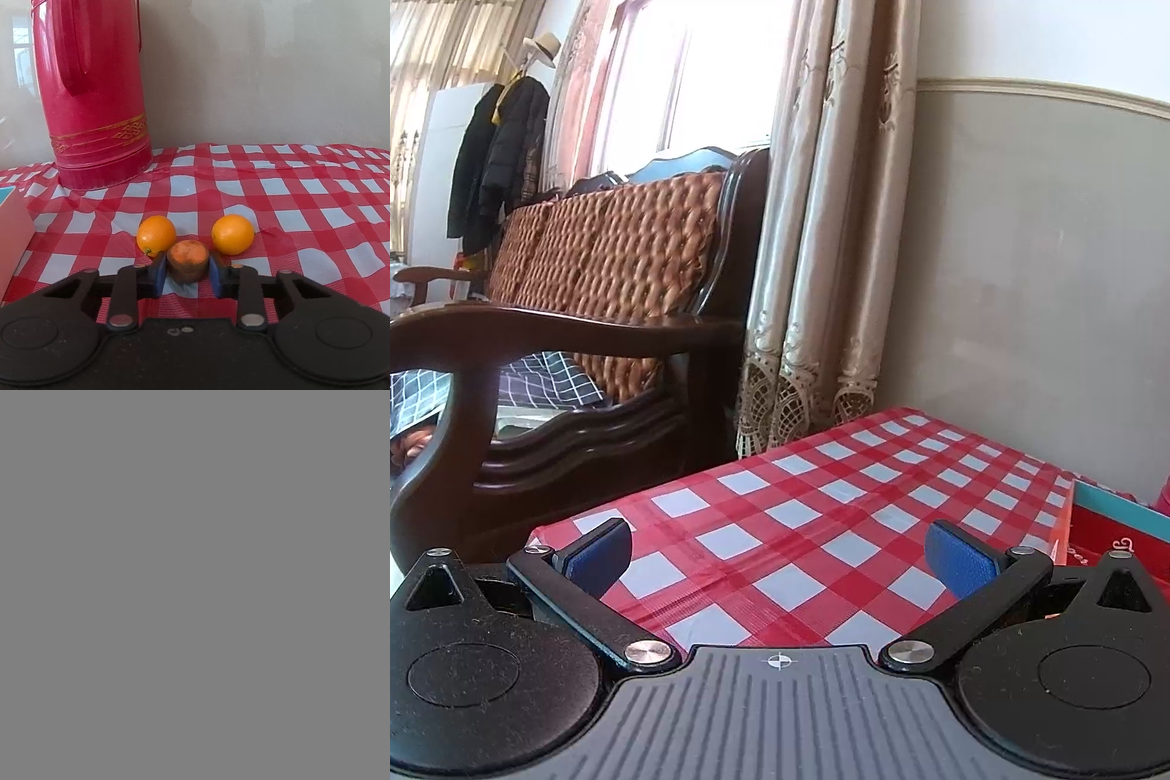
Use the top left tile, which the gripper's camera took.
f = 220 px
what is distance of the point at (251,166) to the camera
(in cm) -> 29.1 centimetres.
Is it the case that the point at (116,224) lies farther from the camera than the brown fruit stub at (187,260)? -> Yep.
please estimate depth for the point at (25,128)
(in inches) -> 13.9 inches.
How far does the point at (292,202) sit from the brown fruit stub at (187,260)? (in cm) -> 15.2 centimetres.
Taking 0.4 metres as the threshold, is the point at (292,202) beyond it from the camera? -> Nope.
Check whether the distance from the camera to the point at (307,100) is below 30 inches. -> Yep.
